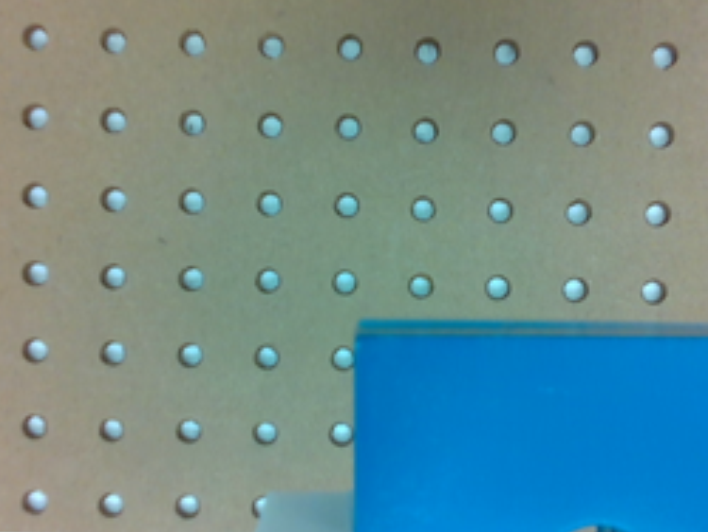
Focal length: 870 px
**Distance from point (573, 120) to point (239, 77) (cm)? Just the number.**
10.7

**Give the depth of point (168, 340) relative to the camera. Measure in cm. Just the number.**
27.8

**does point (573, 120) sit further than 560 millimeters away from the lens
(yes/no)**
No

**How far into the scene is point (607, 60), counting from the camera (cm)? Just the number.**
27.7

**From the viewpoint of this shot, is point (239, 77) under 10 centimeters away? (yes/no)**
No

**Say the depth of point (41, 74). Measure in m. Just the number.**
0.278

